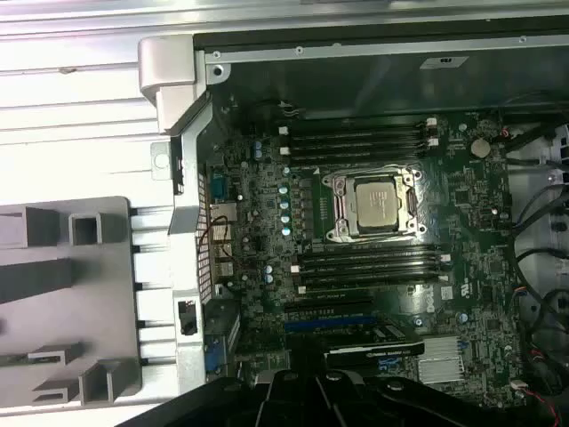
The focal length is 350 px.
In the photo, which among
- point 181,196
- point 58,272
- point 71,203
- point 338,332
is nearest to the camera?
point 181,196

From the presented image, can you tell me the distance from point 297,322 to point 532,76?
0.962 feet

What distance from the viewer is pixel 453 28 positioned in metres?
0.213

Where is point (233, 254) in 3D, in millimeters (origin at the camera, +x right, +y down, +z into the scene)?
(-49, 36, 352)

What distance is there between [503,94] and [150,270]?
387mm

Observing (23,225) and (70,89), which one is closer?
(23,225)

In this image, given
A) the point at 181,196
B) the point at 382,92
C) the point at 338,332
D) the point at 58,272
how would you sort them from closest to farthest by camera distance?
the point at 181,196
the point at 382,92
the point at 338,332
the point at 58,272

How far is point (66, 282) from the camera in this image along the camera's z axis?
35.5 cm

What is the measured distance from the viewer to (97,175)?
1.228 ft

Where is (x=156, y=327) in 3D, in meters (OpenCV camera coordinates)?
(-0.133, 0.115, 0.369)

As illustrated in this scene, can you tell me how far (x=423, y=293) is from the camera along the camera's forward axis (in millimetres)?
358

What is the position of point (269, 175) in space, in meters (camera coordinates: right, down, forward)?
(-0.013, -0.044, 0.358)

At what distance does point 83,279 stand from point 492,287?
1.390 ft

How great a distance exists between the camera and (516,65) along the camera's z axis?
0.247m

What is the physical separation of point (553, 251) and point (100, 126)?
0.494 meters

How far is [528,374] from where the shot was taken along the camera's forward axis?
35.5cm

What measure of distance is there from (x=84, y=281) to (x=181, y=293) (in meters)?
0.218

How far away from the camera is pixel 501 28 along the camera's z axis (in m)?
0.214

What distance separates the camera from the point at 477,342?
357mm

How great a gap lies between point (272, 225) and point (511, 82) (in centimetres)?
24.3

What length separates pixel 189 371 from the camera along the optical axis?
0.202 meters

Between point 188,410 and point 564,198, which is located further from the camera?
point 564,198
